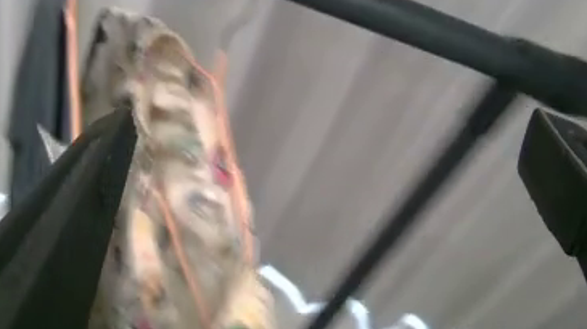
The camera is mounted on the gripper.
Prompt: What's the extra depth of the spot at pixel x=399, y=190 beyond the spot at pixel x=552, y=37?
Response: 10 inches

Prompt: How far is the spot at pixel x=463, y=260 from where the picture was taken?
Response: 52 inches

Prompt: For this image, is the spot at pixel x=389, y=288 less than 22 inches away from the camera?
Response: no

Prompt: Estimate the camera's range to the spot at pixel x=414, y=130.
Response: 41 inches

Prompt: Could you check which is nearer to the camera, the spot at pixel x=362, y=77 or the spot at pixel x=465, y=198?
Response: the spot at pixel x=362, y=77

